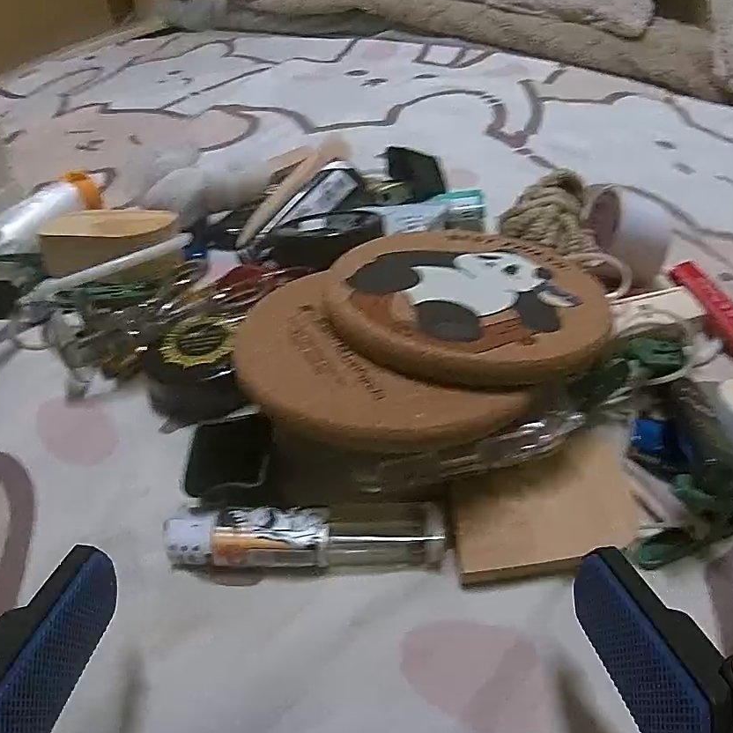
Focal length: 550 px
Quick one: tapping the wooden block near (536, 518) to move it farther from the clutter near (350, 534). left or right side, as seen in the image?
left
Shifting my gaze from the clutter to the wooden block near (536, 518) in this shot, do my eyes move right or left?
right
